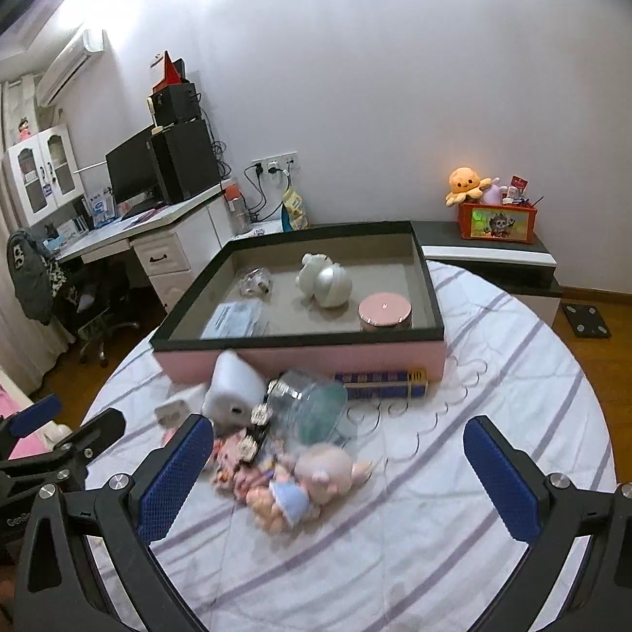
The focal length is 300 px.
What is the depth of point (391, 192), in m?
1.273
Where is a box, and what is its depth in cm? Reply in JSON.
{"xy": [508, 222], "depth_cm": 102.1}
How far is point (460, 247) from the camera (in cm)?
107.2
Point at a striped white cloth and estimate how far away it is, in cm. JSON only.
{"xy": [416, 552], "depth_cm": 14.6}
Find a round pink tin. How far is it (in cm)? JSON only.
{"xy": [384, 310], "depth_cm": 24.6}
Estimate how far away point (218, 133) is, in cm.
120.5
